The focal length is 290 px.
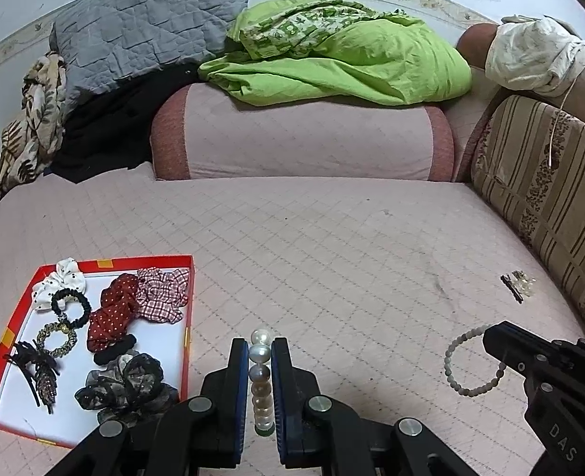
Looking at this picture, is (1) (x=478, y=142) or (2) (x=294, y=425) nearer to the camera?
(2) (x=294, y=425)

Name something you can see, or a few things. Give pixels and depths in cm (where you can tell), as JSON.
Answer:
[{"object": "pale bead bracelet", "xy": [473, 362]}, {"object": "pink quilted bed", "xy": [310, 248], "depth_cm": 45.4}]

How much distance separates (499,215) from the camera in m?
0.627

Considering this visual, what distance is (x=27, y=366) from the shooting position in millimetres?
198

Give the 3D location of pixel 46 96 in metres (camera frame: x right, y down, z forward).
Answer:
(-0.659, -0.429, 0.522)

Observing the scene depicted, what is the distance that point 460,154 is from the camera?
725mm

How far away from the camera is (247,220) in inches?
19.73

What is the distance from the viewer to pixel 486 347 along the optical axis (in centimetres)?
14.5

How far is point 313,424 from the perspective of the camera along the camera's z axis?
6.9 centimetres

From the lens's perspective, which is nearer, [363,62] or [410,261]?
[410,261]

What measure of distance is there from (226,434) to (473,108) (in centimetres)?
93.0

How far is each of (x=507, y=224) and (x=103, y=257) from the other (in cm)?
87.5

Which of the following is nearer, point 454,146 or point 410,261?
point 410,261

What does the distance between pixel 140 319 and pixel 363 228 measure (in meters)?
0.386

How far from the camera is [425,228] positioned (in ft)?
1.721

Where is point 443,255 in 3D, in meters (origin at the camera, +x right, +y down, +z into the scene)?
(0.268, 0.024, 0.468)

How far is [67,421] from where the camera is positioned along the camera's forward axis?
185mm

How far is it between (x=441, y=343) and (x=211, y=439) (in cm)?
34.9
